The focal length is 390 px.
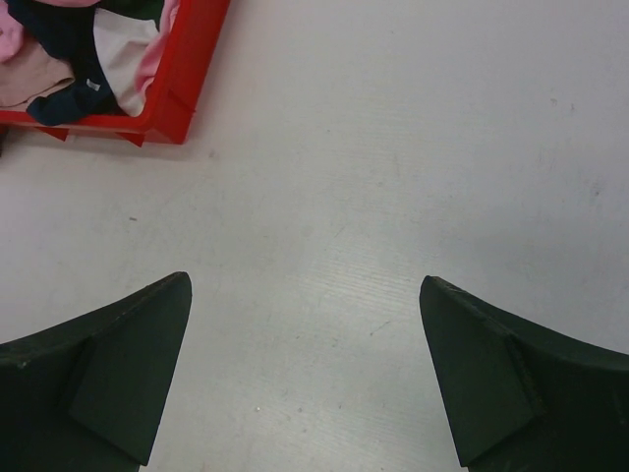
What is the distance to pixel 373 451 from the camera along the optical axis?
0.32 m

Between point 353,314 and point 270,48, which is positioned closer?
point 353,314

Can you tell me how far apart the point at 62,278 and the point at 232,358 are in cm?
27.0

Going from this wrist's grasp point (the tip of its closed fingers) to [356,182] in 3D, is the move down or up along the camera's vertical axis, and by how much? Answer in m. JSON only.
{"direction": "up", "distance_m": 0.071}

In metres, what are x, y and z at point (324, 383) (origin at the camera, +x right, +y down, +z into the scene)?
(0.011, 0.134, 0.346)

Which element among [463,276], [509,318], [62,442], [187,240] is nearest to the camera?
[62,442]

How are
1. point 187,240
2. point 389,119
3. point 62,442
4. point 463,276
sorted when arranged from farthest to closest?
1. point 187,240
2. point 389,119
3. point 463,276
4. point 62,442

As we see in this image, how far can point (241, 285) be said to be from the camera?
399mm

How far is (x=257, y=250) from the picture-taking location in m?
0.40

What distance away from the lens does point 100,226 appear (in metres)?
0.49

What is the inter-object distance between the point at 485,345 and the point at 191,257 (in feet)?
1.24

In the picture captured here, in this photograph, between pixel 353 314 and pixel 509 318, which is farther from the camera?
pixel 353 314

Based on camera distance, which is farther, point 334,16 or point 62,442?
point 334,16

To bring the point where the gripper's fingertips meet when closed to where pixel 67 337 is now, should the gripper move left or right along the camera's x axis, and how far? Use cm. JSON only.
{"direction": "left", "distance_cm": 5.0}

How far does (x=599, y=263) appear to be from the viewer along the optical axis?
0.983 ft

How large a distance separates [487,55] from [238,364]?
15.27 inches

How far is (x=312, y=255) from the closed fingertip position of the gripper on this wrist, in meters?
0.23

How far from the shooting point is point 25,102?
0.52 metres

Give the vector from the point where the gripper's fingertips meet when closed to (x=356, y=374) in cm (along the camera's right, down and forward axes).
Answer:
(4.1, 10.4, 19.0)

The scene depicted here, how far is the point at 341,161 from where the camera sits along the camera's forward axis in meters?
0.40

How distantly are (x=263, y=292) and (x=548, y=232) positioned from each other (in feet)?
0.86

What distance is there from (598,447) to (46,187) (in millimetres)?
647

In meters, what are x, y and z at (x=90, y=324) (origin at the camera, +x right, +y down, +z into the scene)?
(-0.053, 0.021, 0.091)

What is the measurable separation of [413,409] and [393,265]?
12.1cm

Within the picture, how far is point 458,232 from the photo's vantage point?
0.34 m

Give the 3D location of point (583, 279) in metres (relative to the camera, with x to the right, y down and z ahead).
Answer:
(0.213, 0.035, 0.300)

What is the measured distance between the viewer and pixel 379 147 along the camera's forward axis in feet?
1.27
